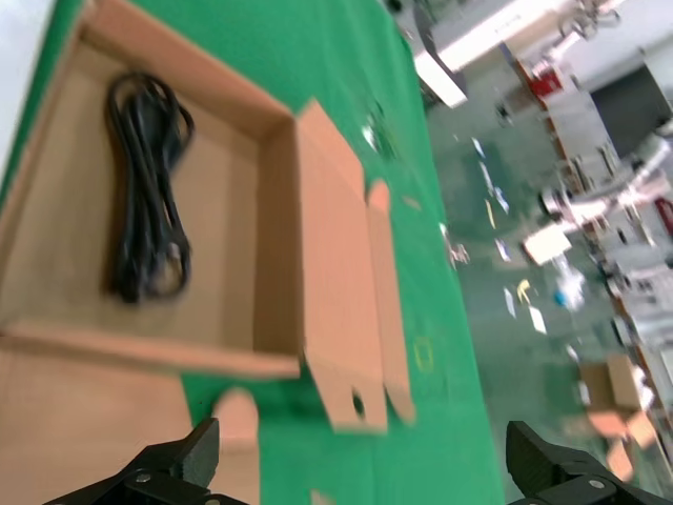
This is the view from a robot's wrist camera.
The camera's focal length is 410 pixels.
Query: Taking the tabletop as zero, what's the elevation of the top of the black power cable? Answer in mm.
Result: 50mm
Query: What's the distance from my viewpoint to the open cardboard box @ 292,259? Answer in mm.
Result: 340mm
